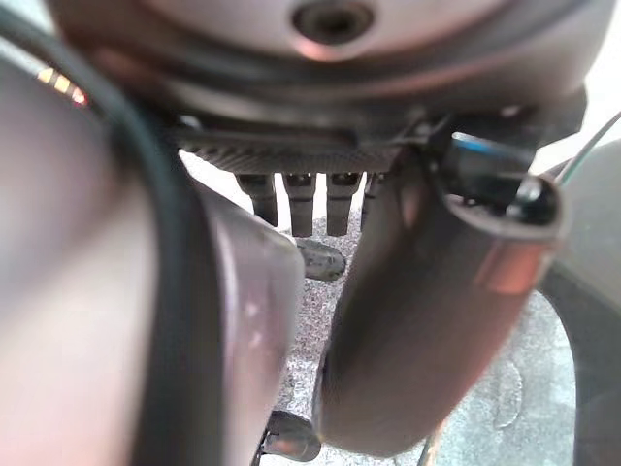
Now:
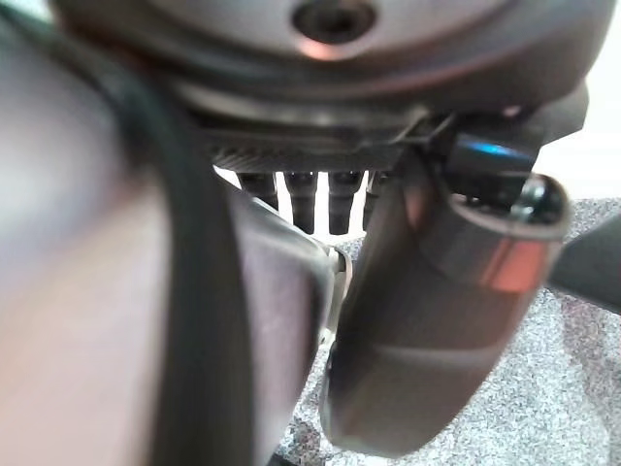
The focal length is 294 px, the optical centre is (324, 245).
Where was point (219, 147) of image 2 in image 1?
on the gripper
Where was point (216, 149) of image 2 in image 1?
on the gripper
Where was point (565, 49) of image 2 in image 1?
on the gripper
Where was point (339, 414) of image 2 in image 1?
on the gripper
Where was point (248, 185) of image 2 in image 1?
on the gripper
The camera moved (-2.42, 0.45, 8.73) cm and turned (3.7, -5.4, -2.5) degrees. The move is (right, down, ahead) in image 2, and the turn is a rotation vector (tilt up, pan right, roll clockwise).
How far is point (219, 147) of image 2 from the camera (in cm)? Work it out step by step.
Match in image 1: it moves with the camera, so can't triangulate
Estimated depth ≈ 7.0 cm
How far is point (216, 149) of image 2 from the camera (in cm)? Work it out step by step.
Match in image 1: it moves with the camera, so can't triangulate
Estimated depth ≈ 7.2 cm
